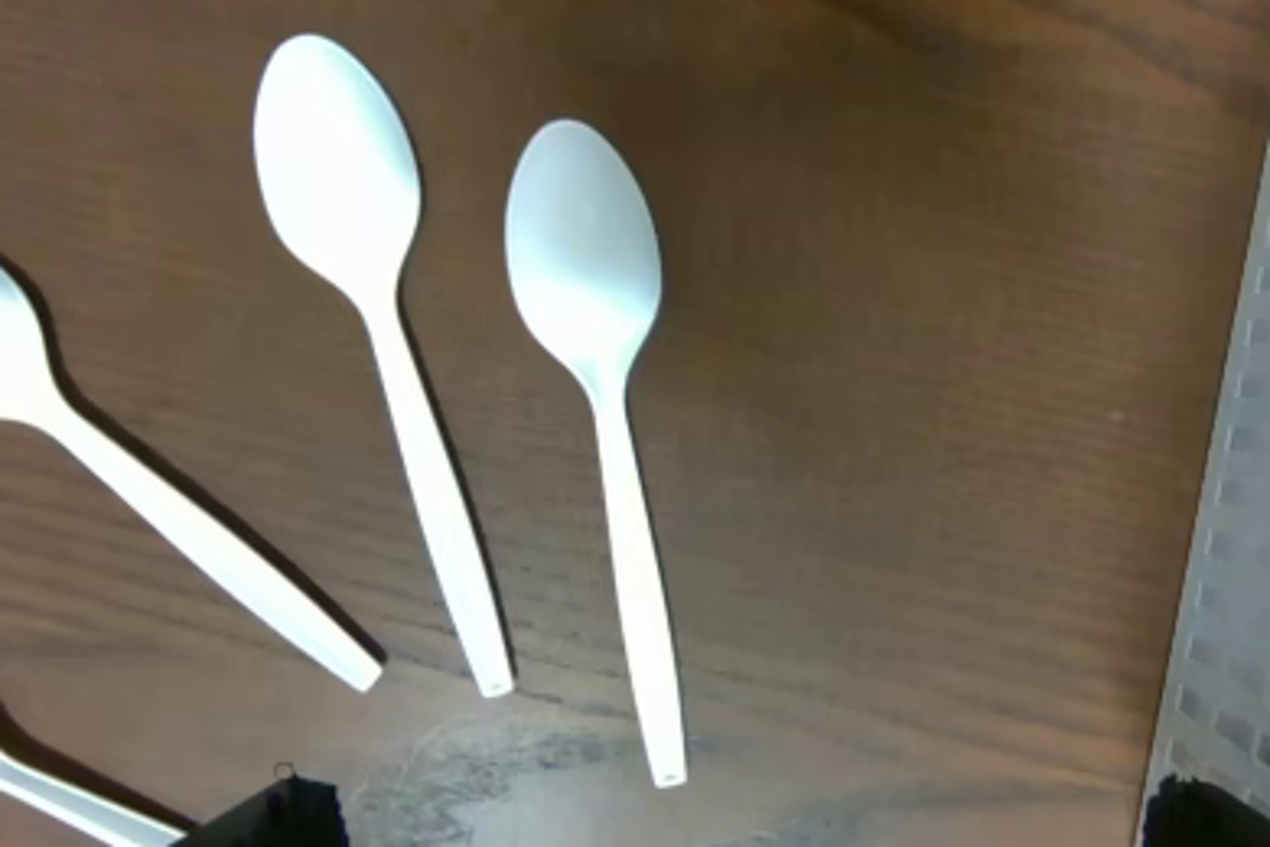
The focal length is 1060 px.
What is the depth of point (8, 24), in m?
0.256
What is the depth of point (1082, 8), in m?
0.275
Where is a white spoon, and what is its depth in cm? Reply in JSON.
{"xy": [584, 252], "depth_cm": 26.6}
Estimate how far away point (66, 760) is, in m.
0.263
